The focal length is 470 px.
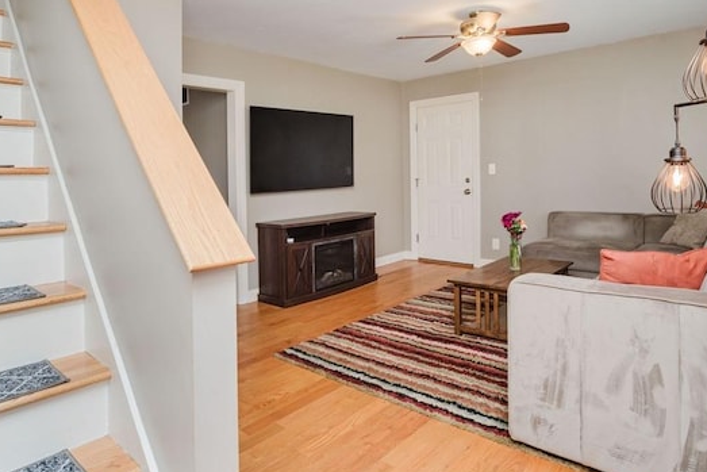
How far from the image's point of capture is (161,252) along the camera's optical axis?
112 centimetres

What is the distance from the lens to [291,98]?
188 inches

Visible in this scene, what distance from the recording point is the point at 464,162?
224 inches

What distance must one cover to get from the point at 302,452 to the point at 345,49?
3.67 metres

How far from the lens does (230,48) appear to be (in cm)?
421

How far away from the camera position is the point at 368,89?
5.73m

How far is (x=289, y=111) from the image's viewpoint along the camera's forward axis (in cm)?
471

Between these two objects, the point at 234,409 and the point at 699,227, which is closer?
the point at 234,409

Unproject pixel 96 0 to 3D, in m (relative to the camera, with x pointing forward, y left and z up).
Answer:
(1.46, 0.82, 0.75)

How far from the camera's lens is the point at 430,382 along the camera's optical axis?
2.64 metres

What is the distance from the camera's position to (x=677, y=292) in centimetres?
166

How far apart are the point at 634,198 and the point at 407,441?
3.72 meters

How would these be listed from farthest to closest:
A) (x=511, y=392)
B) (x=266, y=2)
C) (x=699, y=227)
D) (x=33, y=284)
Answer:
1. (x=699, y=227)
2. (x=266, y=2)
3. (x=511, y=392)
4. (x=33, y=284)

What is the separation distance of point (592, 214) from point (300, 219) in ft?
9.53

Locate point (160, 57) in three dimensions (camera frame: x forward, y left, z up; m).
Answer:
(2.98, 1.25, 1.16)

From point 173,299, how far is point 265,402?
1.53 m

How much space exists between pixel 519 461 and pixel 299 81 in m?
4.08

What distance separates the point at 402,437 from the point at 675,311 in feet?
3.95

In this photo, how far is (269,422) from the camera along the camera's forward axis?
2.24m

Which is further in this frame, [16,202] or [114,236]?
[16,202]

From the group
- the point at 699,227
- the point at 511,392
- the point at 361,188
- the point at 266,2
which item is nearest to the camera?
the point at 511,392

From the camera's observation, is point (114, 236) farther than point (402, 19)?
No

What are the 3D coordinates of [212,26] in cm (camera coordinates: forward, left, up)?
(369, 113, 169)
